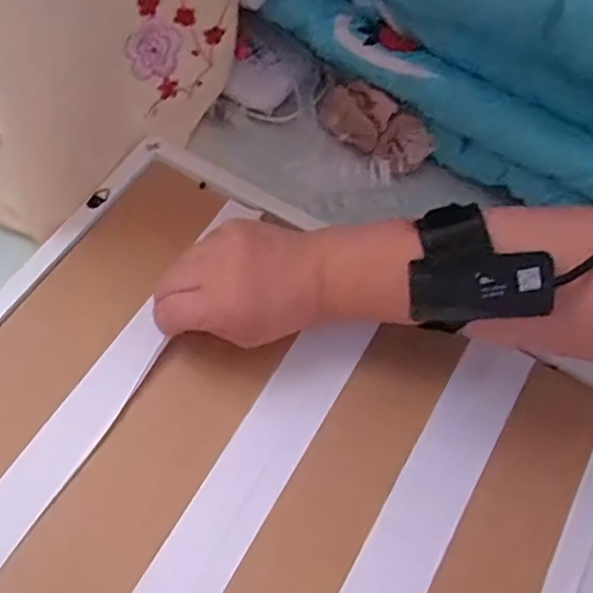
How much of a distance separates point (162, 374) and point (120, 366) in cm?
2.9

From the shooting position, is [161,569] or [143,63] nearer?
[161,569]

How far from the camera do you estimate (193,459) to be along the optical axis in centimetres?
39.5

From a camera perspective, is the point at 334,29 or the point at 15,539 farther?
the point at 334,29

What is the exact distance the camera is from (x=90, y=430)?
0.376 meters

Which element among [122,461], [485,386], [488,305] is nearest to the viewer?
[488,305]

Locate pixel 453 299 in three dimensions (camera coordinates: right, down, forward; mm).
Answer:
(79, 3, 339)

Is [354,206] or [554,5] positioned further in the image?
[354,206]

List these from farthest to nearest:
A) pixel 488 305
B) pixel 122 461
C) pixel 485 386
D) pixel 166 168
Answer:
1. pixel 166 168
2. pixel 485 386
3. pixel 122 461
4. pixel 488 305

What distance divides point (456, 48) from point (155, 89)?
0.231m

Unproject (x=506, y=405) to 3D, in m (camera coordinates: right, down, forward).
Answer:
(0.138, 0.075, 0.438)

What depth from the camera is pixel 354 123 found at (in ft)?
1.823

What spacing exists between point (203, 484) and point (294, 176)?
27.6 cm

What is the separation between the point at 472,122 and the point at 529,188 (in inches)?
2.67

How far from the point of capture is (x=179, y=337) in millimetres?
399

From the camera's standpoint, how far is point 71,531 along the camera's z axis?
1.172 feet

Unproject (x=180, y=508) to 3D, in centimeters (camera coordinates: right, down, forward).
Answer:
(-7.6, 13.7, 38.4)

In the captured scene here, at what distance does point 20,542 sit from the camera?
0.342 meters

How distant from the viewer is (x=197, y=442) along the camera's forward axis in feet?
1.309

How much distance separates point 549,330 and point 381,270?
0.095m

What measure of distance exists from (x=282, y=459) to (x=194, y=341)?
0.095 m

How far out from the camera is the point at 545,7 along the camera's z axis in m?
0.458

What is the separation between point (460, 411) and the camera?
17.07 inches
